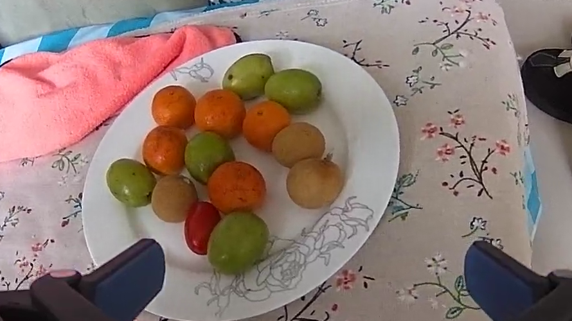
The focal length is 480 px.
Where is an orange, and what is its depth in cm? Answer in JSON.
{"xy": [236, 186], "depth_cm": 25.1}
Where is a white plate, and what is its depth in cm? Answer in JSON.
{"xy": [311, 244], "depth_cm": 24.0}
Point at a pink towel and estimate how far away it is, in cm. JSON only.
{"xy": [43, 102], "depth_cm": 35.3}
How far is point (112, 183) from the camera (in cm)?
27.8
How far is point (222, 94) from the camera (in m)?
0.30
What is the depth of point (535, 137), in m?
0.62
